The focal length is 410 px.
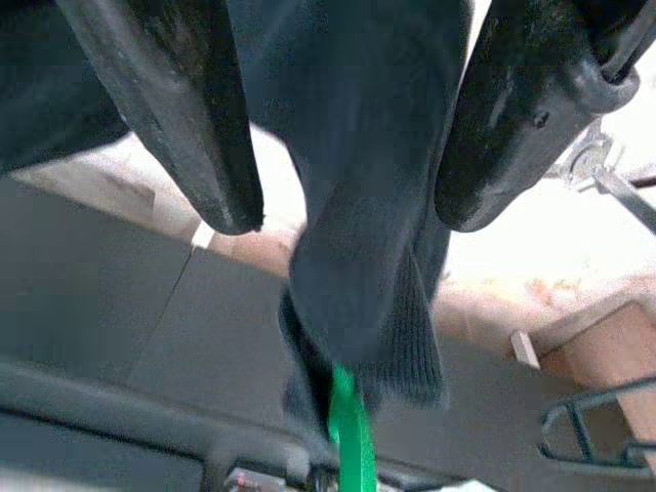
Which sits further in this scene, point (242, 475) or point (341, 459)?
point (242, 475)

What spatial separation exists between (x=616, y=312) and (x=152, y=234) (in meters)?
1.205

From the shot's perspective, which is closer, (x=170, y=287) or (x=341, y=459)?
(x=341, y=459)

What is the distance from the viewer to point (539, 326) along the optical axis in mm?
1191

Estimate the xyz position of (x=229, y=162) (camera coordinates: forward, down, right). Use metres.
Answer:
(0.072, -0.016, -0.018)

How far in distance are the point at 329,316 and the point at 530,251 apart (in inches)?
41.68

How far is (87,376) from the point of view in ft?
1.839

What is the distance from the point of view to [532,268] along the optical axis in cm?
105.0

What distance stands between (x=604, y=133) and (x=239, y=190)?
61.0 centimetres

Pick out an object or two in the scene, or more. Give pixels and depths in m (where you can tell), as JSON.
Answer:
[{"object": "dark garment", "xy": [360, 205], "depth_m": 0.094}, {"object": "green hanger", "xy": [346, 429]}]

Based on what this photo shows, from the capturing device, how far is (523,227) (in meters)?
0.970

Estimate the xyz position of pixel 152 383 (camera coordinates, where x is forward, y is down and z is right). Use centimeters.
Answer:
(58.8, 18.5, -25.6)

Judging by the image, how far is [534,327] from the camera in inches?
47.07

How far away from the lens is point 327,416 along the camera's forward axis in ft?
0.315

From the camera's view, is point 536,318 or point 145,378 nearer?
point 145,378

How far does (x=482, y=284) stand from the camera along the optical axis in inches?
43.24

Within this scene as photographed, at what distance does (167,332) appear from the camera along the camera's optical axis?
2.161ft

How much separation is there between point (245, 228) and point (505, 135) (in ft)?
0.194
